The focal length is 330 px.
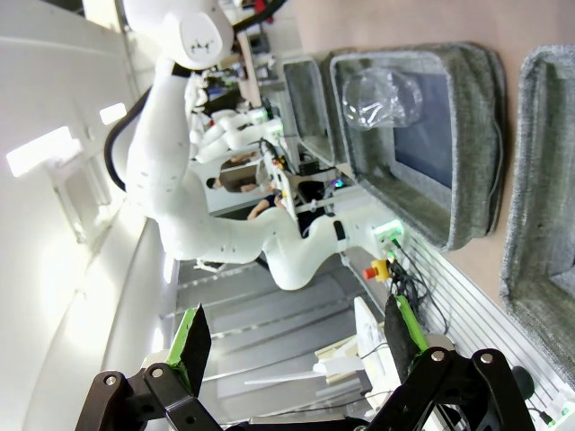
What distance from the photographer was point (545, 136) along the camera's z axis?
0.637 feet

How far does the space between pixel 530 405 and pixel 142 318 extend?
3.615 m

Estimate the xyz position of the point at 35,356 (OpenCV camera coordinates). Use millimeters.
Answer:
(-1524, 807, 1466)

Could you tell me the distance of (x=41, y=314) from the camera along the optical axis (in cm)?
168.0

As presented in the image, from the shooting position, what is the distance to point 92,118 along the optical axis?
10.717 ft

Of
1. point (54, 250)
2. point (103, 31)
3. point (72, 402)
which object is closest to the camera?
point (72, 402)

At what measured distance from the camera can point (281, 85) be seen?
2229mm

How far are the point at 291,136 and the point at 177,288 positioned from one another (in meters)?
3.422

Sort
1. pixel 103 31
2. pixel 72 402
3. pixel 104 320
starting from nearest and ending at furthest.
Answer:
1. pixel 72 402
2. pixel 104 320
3. pixel 103 31

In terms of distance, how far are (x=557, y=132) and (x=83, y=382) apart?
2.652 m

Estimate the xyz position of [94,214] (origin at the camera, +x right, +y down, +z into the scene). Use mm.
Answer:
(-1885, -95, 2883)

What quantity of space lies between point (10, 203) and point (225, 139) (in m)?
1.599

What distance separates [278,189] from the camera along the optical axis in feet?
9.188

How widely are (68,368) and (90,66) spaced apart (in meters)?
3.523

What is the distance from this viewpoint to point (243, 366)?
11.736 ft

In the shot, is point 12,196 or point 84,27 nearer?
point 12,196

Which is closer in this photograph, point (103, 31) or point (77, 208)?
point (77, 208)

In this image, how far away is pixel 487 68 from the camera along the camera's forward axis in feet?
0.829

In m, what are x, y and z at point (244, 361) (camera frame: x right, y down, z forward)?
(-0.479, 1.627, 3.642)

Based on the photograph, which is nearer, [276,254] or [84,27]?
[276,254]

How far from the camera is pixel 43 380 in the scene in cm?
144.6

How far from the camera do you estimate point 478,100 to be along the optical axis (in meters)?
0.257

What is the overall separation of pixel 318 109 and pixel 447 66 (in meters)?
0.634
